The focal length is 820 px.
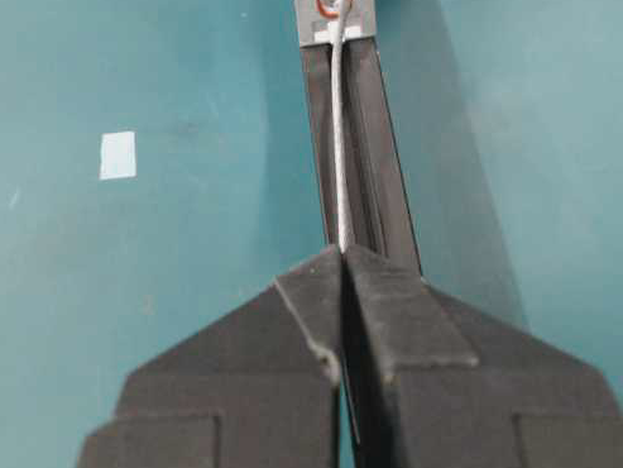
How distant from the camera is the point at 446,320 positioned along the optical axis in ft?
0.334

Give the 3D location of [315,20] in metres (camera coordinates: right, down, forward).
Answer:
(0.001, -0.053, 0.207)

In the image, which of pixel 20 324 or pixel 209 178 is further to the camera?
pixel 209 178

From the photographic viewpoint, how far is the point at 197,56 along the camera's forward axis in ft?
0.882

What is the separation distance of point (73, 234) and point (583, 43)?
165 mm

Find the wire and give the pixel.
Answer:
(339,133)

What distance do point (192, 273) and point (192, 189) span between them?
0.094 ft

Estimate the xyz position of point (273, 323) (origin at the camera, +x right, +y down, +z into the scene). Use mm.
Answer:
(-5, 11, 101)

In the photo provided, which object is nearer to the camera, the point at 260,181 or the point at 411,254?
the point at 411,254

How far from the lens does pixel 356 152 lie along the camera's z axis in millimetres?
198

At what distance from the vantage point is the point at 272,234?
0.228 meters

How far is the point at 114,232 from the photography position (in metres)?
0.233

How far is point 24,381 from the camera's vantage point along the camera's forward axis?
0.691 ft

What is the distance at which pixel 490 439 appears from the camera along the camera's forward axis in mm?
74

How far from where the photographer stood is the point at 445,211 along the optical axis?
227 mm

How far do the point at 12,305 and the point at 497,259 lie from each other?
131 millimetres

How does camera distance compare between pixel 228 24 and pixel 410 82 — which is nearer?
pixel 410 82

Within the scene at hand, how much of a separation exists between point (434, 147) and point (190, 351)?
0.162 metres
